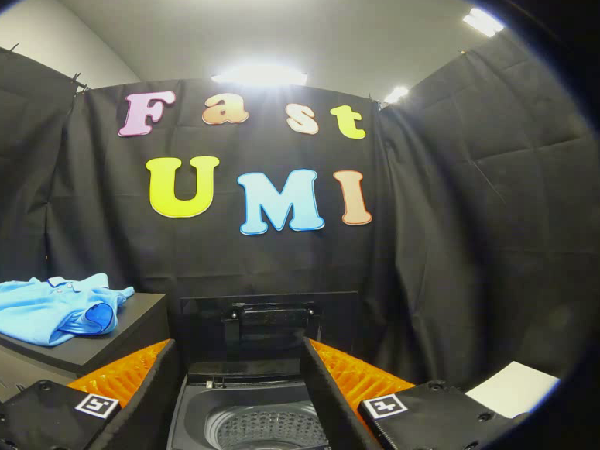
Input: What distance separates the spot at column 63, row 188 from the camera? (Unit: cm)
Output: 76.4 centimetres
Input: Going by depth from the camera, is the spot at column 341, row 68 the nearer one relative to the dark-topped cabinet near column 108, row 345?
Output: Nope
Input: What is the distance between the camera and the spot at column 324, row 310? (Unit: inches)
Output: 19.8 inches
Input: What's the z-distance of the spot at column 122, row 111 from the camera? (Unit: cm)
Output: 95.6 centimetres
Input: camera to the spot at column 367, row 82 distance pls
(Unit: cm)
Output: 255.2 centimetres
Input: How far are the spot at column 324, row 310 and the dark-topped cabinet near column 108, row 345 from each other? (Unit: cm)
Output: 41.2 centimetres
